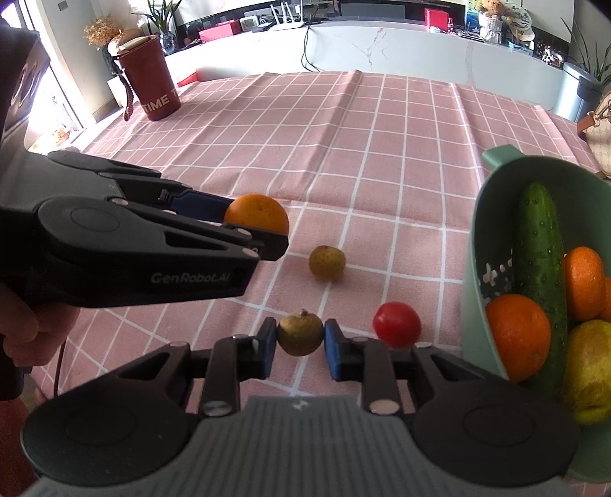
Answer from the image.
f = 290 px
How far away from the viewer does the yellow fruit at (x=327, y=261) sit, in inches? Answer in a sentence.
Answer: The distance between the lens and the yellow fruit at (x=327, y=261) is 7.0 inches.
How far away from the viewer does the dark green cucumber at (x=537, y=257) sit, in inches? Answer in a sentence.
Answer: The distance between the lens and the dark green cucumber at (x=537, y=257) is 4.6 inches.
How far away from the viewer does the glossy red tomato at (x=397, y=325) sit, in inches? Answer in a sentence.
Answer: The distance between the lens and the glossy red tomato at (x=397, y=325) is 5.8 inches.
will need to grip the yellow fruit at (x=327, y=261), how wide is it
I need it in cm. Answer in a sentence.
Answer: A grasp on the yellow fruit at (x=327, y=261) requires a jaw opening of about 2.3 centimetres.
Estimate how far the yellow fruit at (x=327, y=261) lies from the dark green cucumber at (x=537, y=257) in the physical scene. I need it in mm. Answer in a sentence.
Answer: The segment joining the dark green cucumber at (x=537, y=257) and the yellow fruit at (x=327, y=261) has a length of 128 millimetres.
